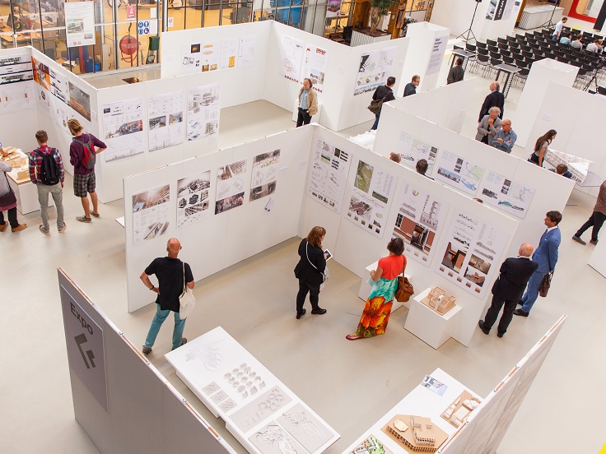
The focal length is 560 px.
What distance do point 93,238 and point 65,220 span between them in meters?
0.63

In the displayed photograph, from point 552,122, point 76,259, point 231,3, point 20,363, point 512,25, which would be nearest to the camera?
point 20,363

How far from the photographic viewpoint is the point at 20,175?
7780 millimetres

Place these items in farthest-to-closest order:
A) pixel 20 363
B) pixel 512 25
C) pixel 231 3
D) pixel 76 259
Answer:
pixel 512 25
pixel 231 3
pixel 76 259
pixel 20 363

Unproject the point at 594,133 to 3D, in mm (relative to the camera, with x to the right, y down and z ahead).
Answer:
(5302, -1707, 10499)

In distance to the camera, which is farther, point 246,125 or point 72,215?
point 246,125

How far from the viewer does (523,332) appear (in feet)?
23.8

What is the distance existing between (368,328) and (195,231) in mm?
2385

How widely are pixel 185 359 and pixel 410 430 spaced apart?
2293mm

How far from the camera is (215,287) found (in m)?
7.18

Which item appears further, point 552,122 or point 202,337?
point 552,122

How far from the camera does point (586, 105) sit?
34.4 feet

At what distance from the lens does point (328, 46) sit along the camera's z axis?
37.4ft

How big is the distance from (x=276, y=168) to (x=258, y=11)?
31.5 ft

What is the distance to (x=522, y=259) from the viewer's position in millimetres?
6251

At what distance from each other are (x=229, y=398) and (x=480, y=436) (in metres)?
2.28

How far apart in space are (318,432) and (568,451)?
8.68 ft

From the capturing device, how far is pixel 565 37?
19143mm

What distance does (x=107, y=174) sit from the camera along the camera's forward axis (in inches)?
327

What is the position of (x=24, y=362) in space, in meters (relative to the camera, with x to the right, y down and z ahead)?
(-2.91, 1.41, 5.72)

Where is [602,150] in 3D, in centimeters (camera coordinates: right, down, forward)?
(544, -139, 1048)

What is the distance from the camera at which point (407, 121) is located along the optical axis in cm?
882

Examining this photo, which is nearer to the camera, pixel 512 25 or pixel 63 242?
pixel 63 242
